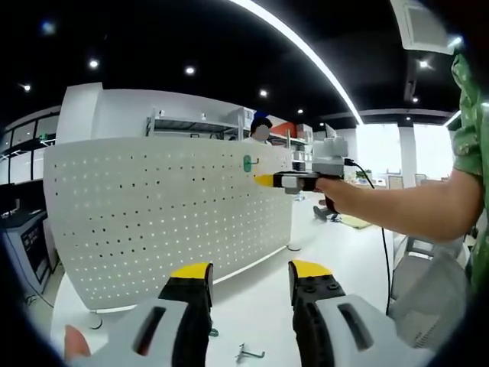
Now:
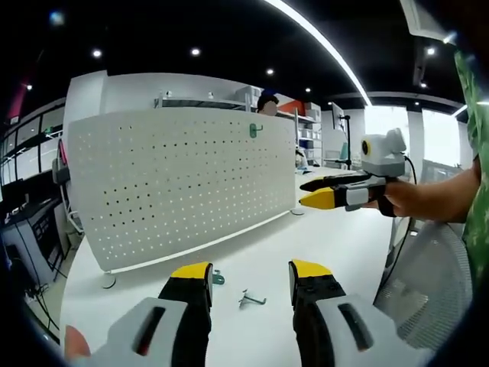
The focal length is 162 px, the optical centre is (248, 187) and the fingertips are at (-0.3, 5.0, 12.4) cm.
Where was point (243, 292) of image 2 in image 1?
[240, 346]
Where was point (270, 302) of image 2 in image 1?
[269, 354]
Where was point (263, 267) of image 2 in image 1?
[260, 316]
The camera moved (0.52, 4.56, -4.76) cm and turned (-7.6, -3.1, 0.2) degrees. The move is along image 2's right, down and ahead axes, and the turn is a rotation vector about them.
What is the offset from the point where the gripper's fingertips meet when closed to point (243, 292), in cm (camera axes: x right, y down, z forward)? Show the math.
Same point in image 1: (240, 346)
Lens distortion: too large to triangulate
Depth ≈ 25.7 cm
Right of the camera ≈ -0.8 cm
Down from the camera ≈ 19.6 cm
Offset = (right, down, depth) - fingertips = (-0.8, 19.6, 25.7) - (-0.3, 5.0, 12.4) = (-0.5, 14.6, 13.3) cm
Between the fingers? no
